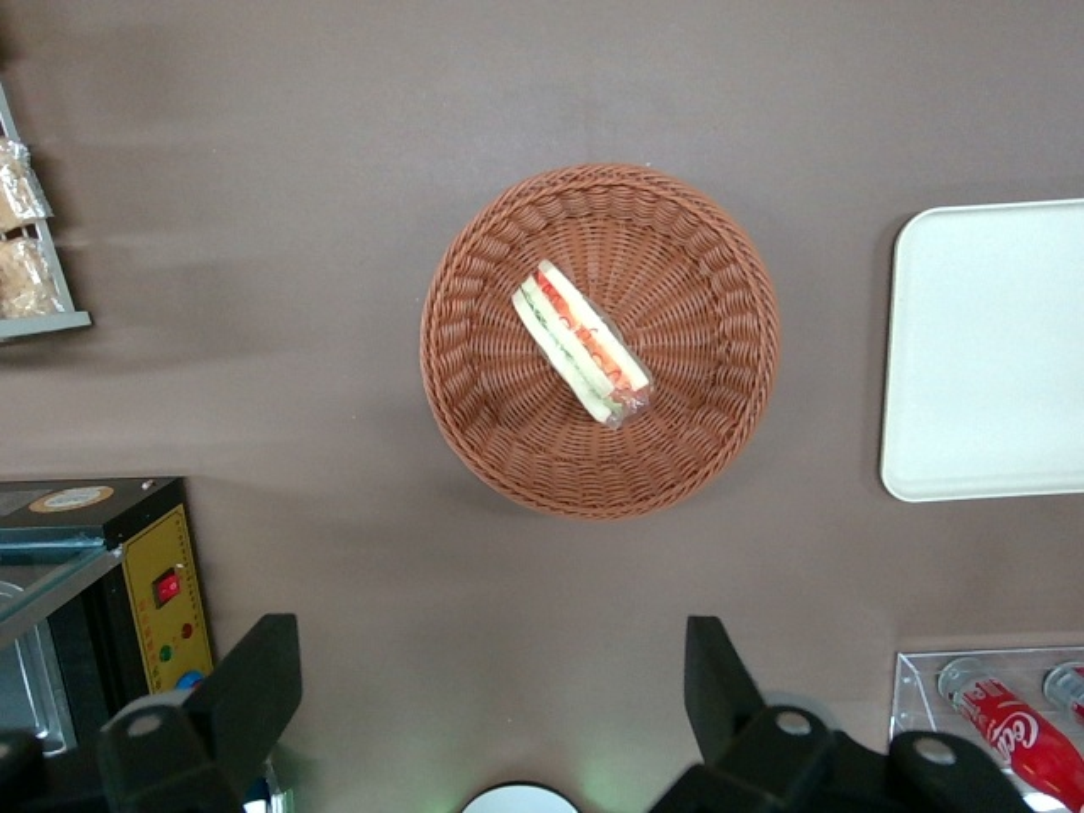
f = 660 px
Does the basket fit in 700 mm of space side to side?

Yes

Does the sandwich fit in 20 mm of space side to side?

No

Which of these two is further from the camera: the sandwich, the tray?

The tray

